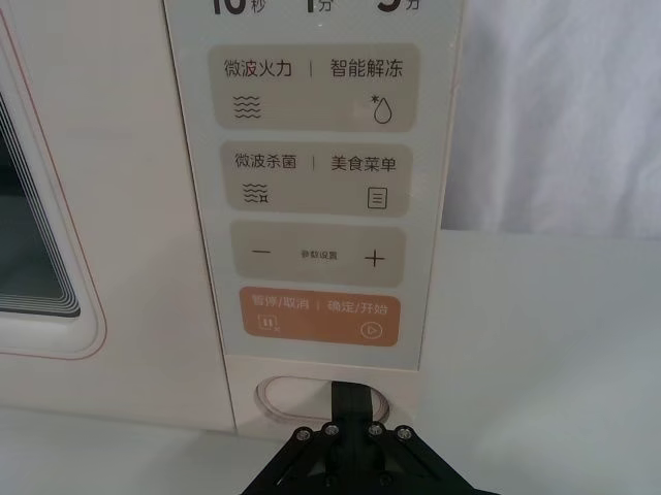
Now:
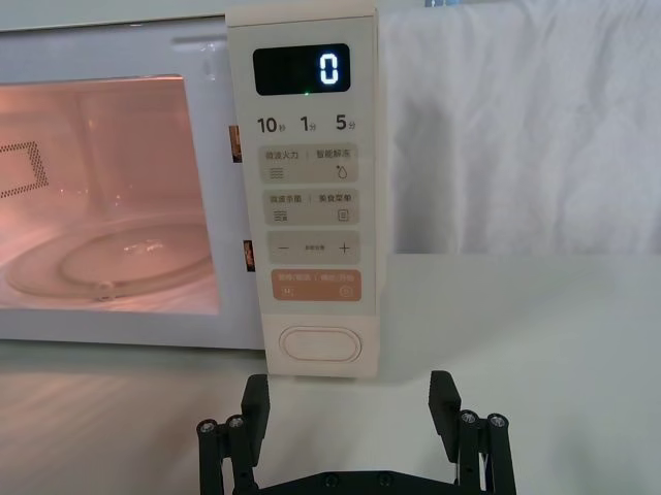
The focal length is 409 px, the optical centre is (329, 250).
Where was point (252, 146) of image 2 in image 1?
[195, 47]
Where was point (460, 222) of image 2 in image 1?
[501, 189]
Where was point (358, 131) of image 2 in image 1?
[426, 17]
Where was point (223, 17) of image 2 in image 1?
out of view
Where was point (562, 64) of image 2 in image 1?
out of view
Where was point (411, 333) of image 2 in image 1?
[451, 358]
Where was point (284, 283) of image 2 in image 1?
[263, 309]
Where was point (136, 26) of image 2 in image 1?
out of view
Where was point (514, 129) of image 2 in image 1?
[589, 69]
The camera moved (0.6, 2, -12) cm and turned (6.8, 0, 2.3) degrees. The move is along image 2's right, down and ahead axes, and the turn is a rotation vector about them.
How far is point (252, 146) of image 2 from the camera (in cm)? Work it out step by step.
Same point in image 1: (195, 47)
Lens distortion: small
Without the rotation = (195, 47) rotated by (-6.8, 0, -2.3) degrees = (195, 110)
Disparity in x = 195 - 252 = -57 px
Pixels from centre = 195 - 329 = -134 px
Depth = (focal length * move right - pixels from centre * move ahead) / disparity = (409 * 0.6 - (-134) * (-12)) / (-57) = (245.4 - 1608) / (-57) = -1362.6 / (-57) = 23.9 cm
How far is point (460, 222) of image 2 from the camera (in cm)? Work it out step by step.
Same point in image 1: (501, 189)
Lens distortion: small
Without the rotation = (501, 189) rotated by (-6.8, 0, -2.3) degrees = (497, 231)
Disparity in x = 497 - 460 = 37 px
Pixels from centre = 497 - 329 = 168 px
Depth = (focal length * move right - pixels from centre * move ahead) / disparity = (409 * 0.6 - 168 * (-12)) / 37 = (245.4 - (-2016)) / 37 = 2261.4 / 37 = 61.1 cm
